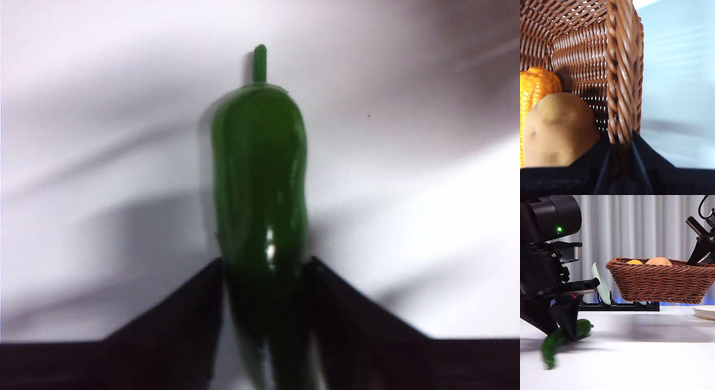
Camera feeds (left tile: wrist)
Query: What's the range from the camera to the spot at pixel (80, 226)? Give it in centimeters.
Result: 14.3 cm.
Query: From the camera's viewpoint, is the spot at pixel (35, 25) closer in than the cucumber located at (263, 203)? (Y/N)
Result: N.
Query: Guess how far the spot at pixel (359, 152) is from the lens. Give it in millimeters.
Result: 145 mm.
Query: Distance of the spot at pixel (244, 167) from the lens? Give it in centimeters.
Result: 11.7 cm.
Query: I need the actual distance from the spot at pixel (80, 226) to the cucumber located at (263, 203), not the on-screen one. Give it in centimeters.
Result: 7.6 cm.
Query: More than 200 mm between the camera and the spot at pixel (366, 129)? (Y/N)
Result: N.
